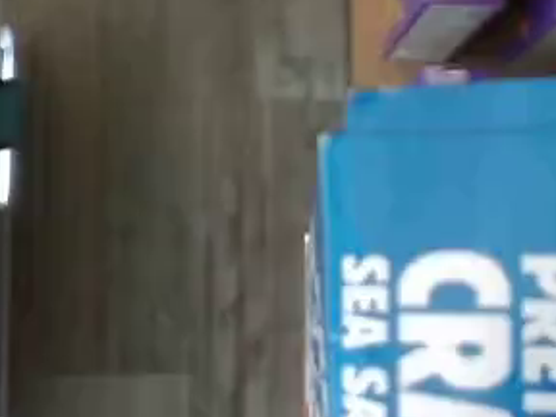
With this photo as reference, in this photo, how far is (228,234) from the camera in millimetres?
1070

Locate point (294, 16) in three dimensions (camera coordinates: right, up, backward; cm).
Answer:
(1.5, 18.2, -109.7)

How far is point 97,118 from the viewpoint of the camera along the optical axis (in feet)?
3.513

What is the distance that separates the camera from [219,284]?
1064 millimetres

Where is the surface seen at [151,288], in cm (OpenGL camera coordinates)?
(-11.4, -7.2, -105.9)

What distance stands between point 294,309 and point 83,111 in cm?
26.5

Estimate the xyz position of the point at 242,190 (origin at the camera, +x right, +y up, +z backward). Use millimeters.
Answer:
(-33, 17, -1075)

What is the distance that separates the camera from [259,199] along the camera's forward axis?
1.076 meters

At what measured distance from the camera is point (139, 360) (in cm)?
105.2

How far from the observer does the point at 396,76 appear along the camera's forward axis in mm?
1013

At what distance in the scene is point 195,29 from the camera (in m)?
1.087

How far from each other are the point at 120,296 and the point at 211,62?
0.230m

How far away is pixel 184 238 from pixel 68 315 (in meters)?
0.122

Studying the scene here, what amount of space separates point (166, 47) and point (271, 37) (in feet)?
0.322

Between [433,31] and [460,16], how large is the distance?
5.1 centimetres

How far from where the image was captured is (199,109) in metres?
1.079

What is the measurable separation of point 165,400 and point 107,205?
0.596 ft

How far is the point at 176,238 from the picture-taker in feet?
3.496
